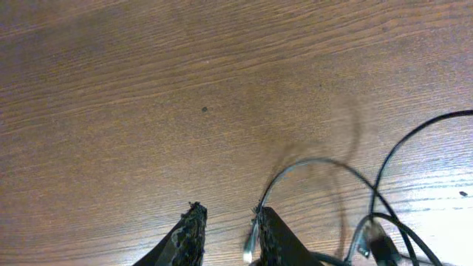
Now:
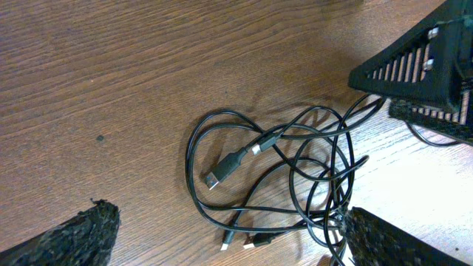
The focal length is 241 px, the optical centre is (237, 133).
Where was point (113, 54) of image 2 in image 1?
[227, 41]
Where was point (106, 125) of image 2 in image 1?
[210, 100]
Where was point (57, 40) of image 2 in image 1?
[189, 27]
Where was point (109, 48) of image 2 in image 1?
[225, 36]
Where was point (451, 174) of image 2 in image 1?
out of view
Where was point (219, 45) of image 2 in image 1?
[321, 39]
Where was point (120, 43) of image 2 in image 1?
[235, 33]
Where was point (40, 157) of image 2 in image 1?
[161, 117]
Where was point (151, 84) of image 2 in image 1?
[252, 70]
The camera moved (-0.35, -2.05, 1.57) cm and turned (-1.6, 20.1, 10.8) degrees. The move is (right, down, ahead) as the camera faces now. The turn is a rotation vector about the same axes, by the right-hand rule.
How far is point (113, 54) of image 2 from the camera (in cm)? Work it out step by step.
Same point in image 1: (227, 41)
Lens distortion: small
Corrected for the turn = (227, 41) rotated by (1.6, -20.1, -10.8) degrees = (117, 36)
Disparity in y = 36 - 54 = -18 px
Pixels from centre = 36 - 133 = -97 px
Depth = (focal length * move down - pixels from centre * move ahead) / disparity = (241 * (-2.05) - (-97) * 1.57) / (-18) = (-494.05 - (-152.29)) / (-18) = -341.76 / (-18) = 19.0 cm
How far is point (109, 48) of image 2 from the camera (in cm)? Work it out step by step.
Same point in image 1: (225, 36)
Lens distortion: small
Corrected for the turn = (225, 36) rotated by (1.6, -20.1, -10.8) degrees = (113, 31)
Disparity in y = 31 - 48 = -17 px
Pixels from centre = 31 - 133 = -102 px
Depth = (focal length * move down - pixels from centre * move ahead) / disparity = (241 * (-2.05) - (-102) * 1.57) / (-17) = (-494.05 - (-160.14)) / (-17) = -333.91 / (-17) = 19.6 cm
